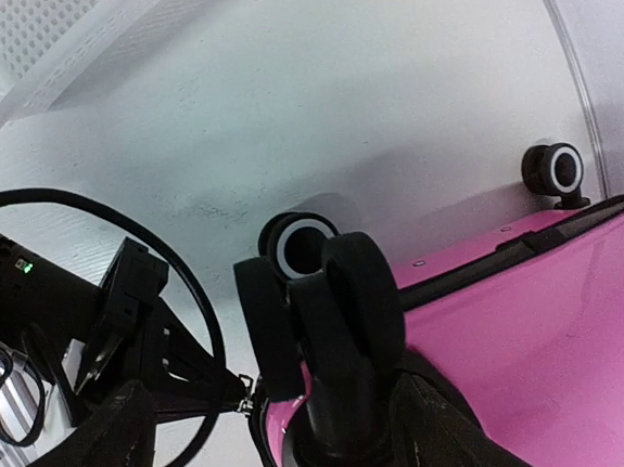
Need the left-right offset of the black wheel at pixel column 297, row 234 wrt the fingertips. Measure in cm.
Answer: right by 1.8
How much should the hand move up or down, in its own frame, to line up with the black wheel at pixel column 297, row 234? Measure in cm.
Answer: down by 4.7
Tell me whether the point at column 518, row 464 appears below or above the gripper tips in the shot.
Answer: below
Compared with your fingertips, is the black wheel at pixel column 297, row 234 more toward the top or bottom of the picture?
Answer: top
